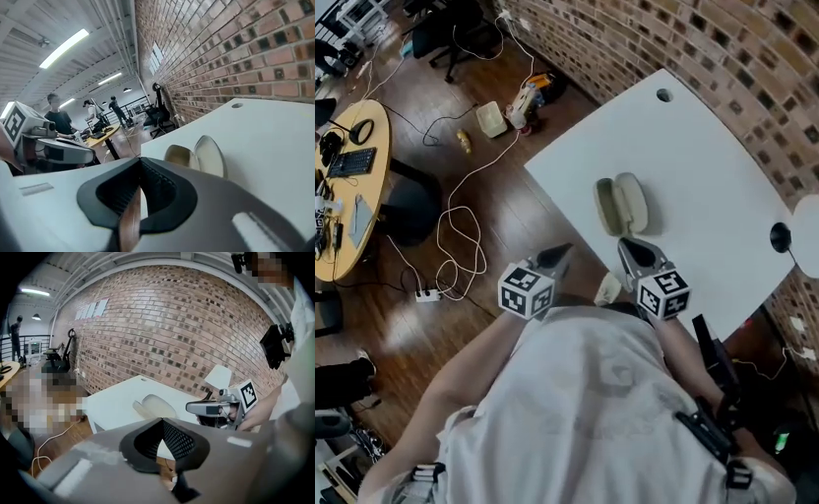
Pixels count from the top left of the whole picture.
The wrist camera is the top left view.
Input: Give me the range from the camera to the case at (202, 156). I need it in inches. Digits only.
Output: 10.0
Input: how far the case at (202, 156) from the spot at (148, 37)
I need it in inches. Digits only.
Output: 67.5
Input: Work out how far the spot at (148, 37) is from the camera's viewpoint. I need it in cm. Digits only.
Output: 116.6
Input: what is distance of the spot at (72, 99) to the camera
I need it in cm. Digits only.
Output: 326.0
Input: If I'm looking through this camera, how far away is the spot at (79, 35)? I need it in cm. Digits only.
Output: 86.3
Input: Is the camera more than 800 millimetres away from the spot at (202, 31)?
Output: nope
